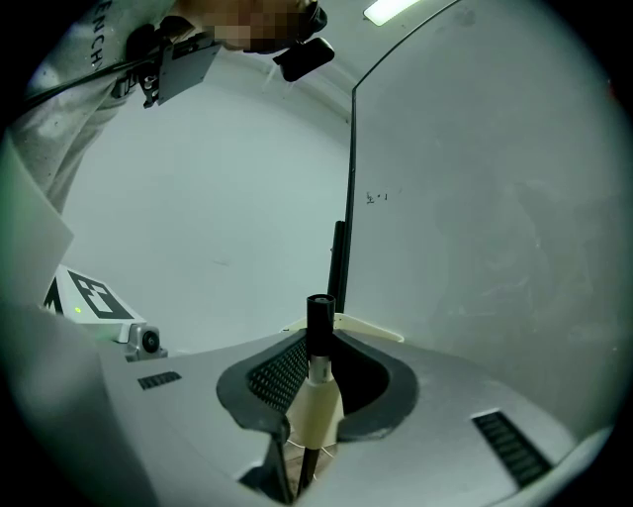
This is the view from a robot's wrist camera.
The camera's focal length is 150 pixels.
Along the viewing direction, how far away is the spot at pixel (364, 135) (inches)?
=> 11.6
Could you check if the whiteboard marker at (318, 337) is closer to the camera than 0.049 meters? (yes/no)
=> no
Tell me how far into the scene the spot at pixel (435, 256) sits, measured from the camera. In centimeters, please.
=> 13.3
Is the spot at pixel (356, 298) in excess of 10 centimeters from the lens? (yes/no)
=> yes
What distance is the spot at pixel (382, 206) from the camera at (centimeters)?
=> 21.5
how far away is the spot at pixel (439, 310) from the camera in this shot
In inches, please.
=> 4.6
